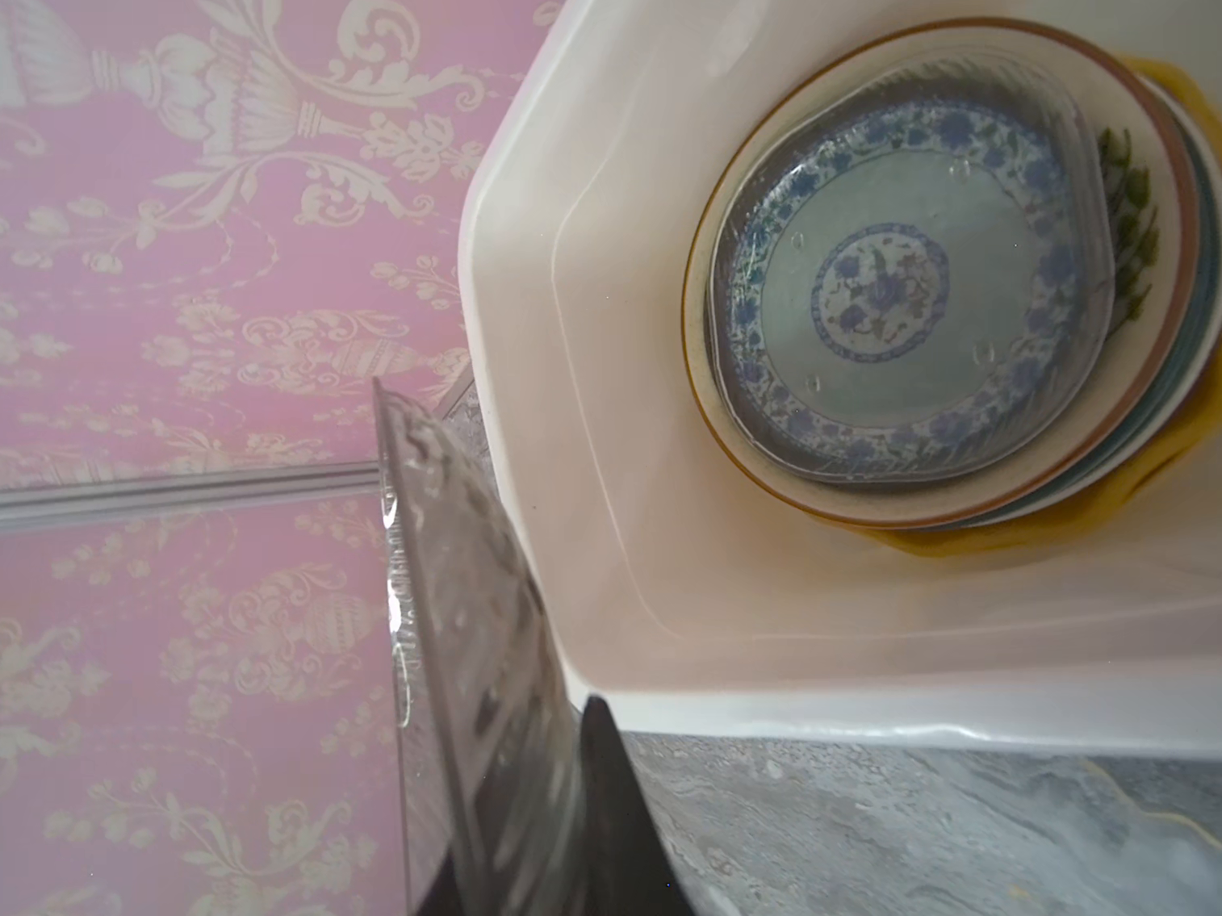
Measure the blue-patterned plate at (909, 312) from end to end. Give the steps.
Physical span ≈ 14.5 cm
Endpoints: (895, 86), (920, 481)
Span in the image = √((920 - 895)² + (481 - 86)²) = 396 px
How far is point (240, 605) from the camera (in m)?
0.754
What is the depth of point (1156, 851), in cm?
20.9
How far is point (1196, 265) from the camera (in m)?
0.151
